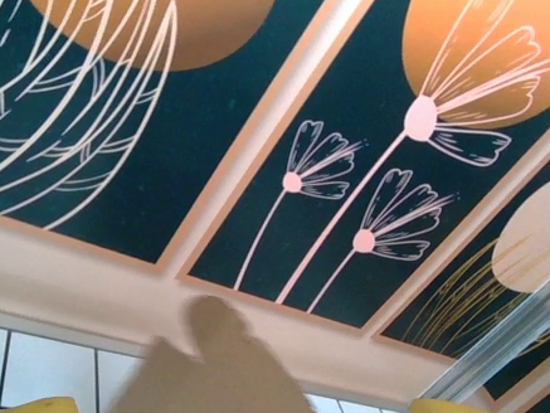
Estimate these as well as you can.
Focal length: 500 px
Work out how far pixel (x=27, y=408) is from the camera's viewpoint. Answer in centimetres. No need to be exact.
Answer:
8 centimetres
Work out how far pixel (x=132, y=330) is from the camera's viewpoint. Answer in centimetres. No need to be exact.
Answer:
62 centimetres
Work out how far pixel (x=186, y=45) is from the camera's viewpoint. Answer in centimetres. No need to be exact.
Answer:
46 centimetres
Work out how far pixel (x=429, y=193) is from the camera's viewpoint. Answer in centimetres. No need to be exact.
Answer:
65 centimetres
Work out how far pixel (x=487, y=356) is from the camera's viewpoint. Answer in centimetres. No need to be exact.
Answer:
88 centimetres
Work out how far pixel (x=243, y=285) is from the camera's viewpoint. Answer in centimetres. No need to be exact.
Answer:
64 centimetres
